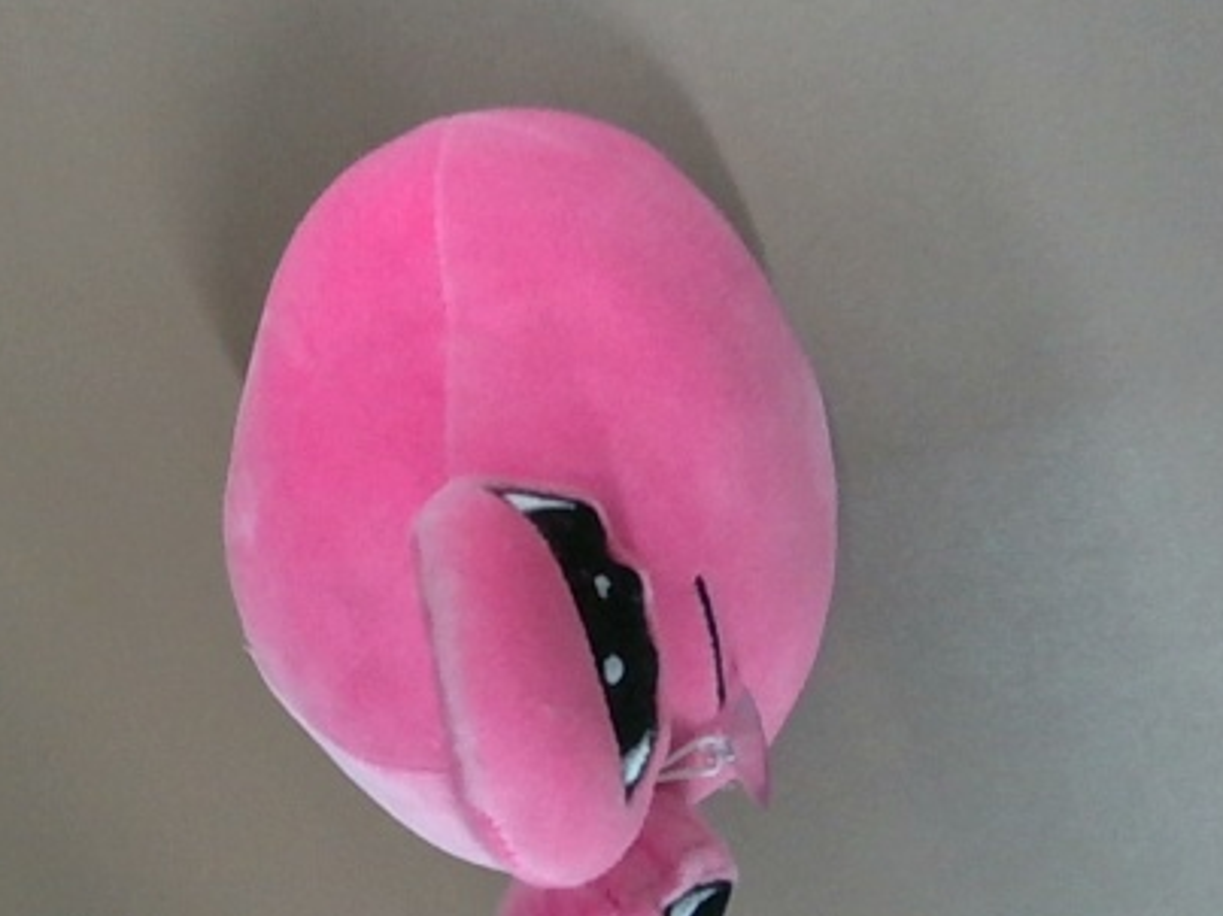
<question>Quick check: width of the floppy ear at 553,808? Measure in centimeters. Tell me briefly.</question>
<answer>Somewhere near 2.2 centimetres.</answer>
<question>Longest side of the floppy ear at 553,808 — how long? Measure in centimeters. Answer in a sentence.</question>
<answer>It's 6.0 centimetres long.</answer>
